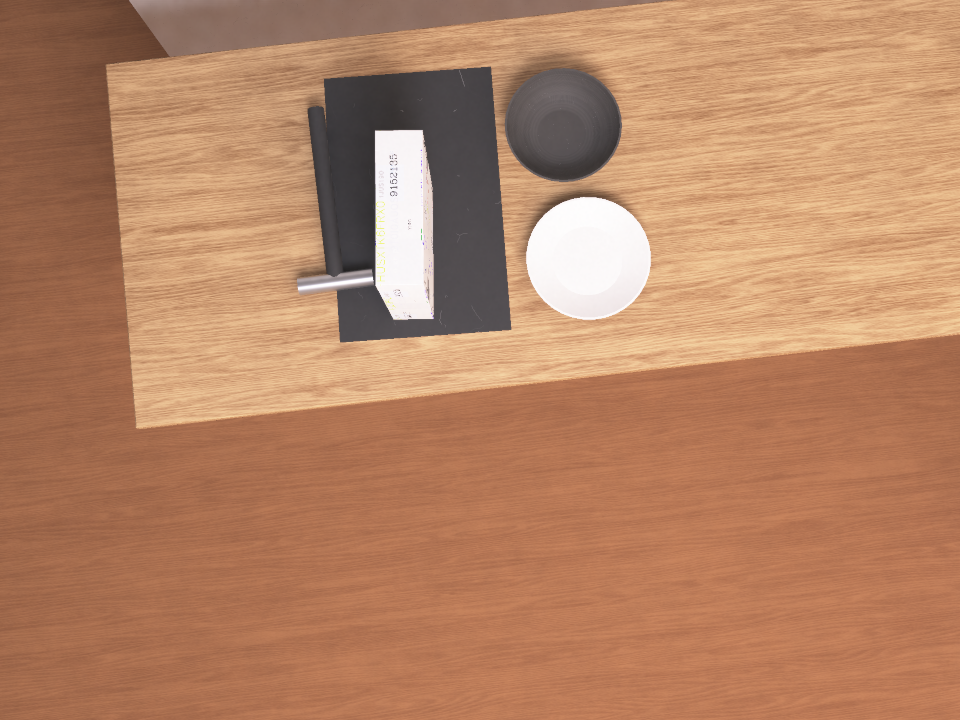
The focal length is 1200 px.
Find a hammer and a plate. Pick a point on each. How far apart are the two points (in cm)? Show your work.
Hammer: pixel (328, 220), depth ≈ 175.8 cm
Plate: pixel (588, 258), depth ≈ 177.3 cm
Difference in the image plane ≈ 38.6 cm
Depth difference = 177.3 - 175.8 = 1.5 cm
Total distance = √(difference in the image plane² + depth difference²) = √(38.6² + 1.5²) = 38.6 cm
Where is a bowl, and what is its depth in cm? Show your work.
Location: (563, 125)
Edge pixels: (505, 125), (621, 125)
Size in pixels = 621 - 505 = 116 px
True size ≈ 17.0 cm
Distance from the camera = focal length · true size / size in pixels = 1200 · 17.0 / 116 = 175.9 cm
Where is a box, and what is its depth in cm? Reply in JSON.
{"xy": [404, 224], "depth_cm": 148.5}
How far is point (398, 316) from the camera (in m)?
1.738
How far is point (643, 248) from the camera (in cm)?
175.8
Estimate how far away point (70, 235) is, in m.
2.635
